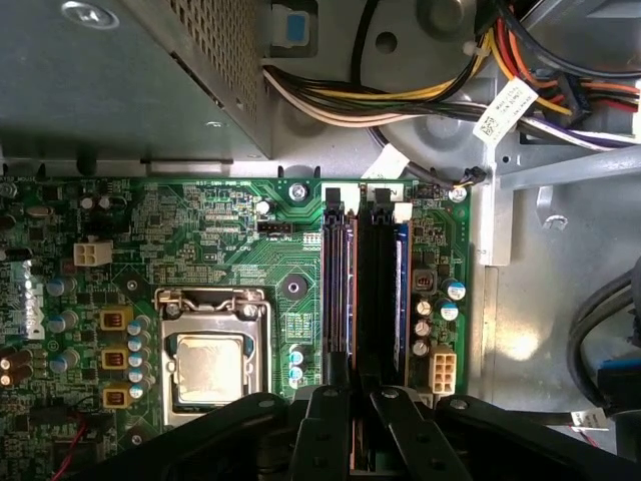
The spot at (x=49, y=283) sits 6.9 inches from the camera.
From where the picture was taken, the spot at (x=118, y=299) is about 7.2 inches away.
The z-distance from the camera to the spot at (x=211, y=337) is 7.1 inches.
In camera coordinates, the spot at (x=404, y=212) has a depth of 6.3 inches.
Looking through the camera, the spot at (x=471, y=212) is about 7.4 inches away.
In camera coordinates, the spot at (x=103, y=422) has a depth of 7.4 inches.
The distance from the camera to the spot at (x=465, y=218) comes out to 7.1 inches.
